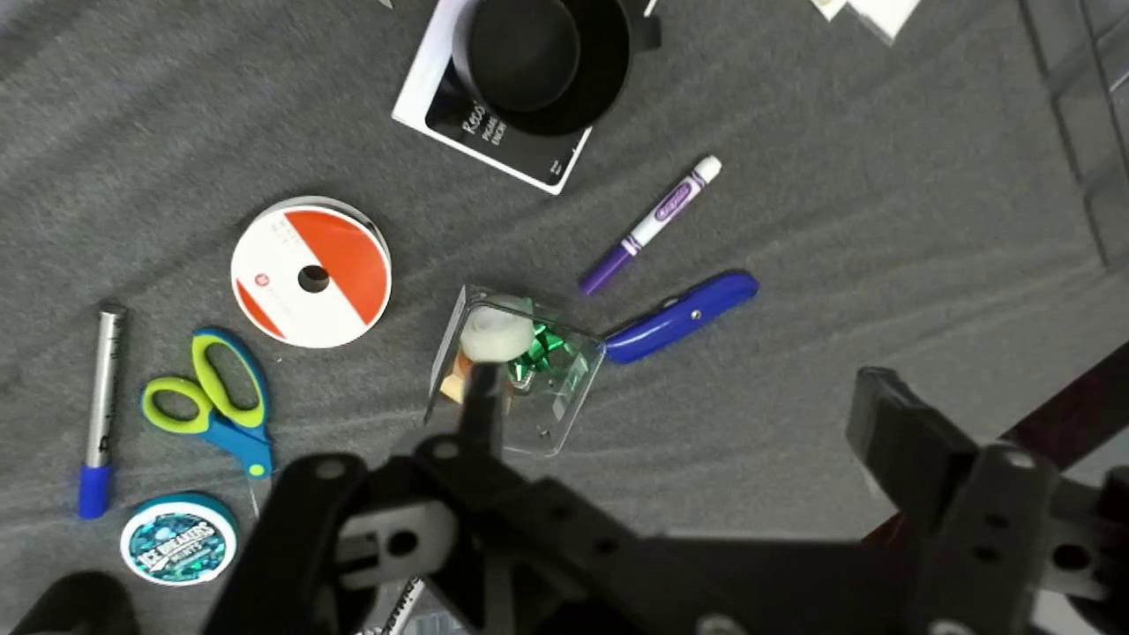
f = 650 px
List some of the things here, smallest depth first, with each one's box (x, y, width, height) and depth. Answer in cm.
1. black cup: [452, 0, 209, 137]; 38.4 cm
2. black and white card: [393, 0, 198, 195]; 41.6 cm
3. ribbon spool: [460, 295, 75, 67]; 43.6 cm
4. ribbon spool: [230, 196, 162, 152]; 43.7 cm
5. silver and blue marker: [78, 302, 48, 217]; 45.9 cm
6. green and blue scissors: [141, 327, 132, 189]; 46.8 cm
7. purple marker: [579, 155, 143, 140]; 47.8 cm
8. green gift bow: [508, 323, 64, 62]; 48.1 cm
9. round mint container: [120, 492, 117, 94]; 49.3 cm
10. clear plastic container: [424, 285, 182, 172]; 51.7 cm
11. blue utility knife: [606, 272, 153, 92]; 51.9 cm

